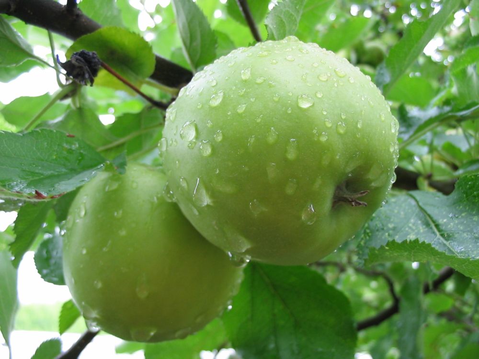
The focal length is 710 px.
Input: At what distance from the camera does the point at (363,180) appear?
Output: Depth: 23.0cm.
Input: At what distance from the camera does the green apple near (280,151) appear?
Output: Depth: 21.2cm.
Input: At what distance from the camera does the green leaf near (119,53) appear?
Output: Depth: 27.4cm.
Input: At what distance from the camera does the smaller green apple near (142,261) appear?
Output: Depth: 24.7cm.
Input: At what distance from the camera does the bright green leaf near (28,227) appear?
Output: Depth: 27.2cm.
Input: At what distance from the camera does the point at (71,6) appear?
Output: Depth: 27.0cm.
